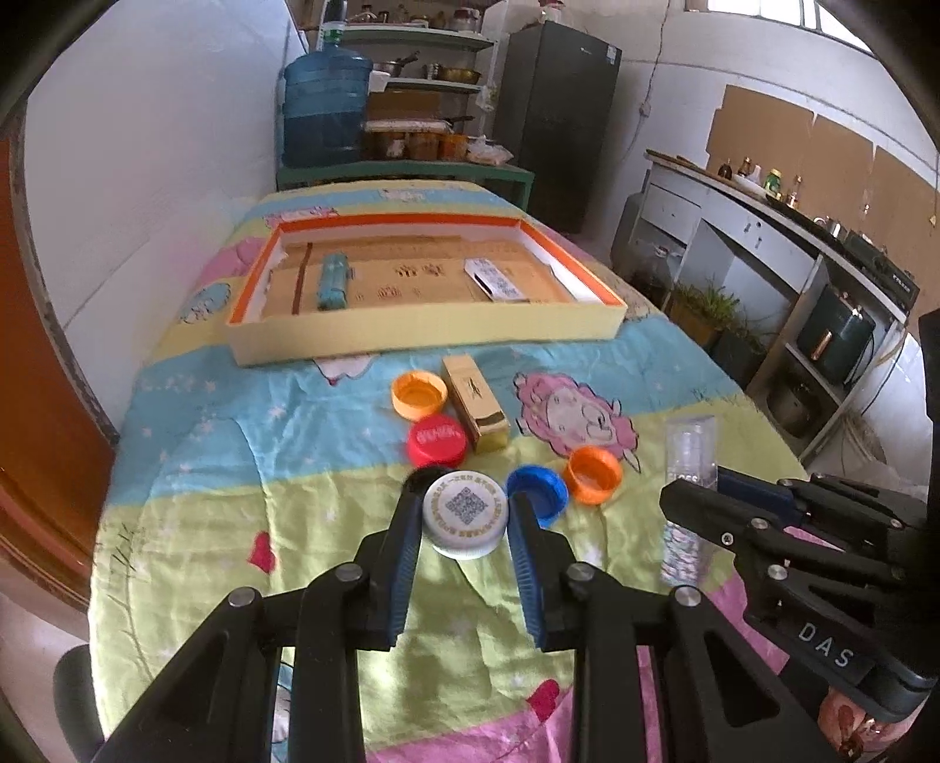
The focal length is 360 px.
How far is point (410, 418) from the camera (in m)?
0.20
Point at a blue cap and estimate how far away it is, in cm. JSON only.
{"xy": [541, 490], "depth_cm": 17.0}
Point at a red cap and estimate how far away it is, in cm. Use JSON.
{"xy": [438, 439], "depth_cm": 17.6}
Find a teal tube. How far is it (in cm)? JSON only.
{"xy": [332, 288], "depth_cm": 25.7}
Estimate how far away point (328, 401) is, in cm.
19.7
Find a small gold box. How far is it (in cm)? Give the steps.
Location: (476, 404)
Opposite edges: (456, 410), (492, 392)
Size in the image = sqrt((492 - 456)^2 + (410 - 392)^2) = 40 px
Actual size: about 2.2 cm
Depth = focal length * actual size / size in the image = 360 * 2.2 / 40 = 19.8 cm
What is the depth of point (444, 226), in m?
0.40
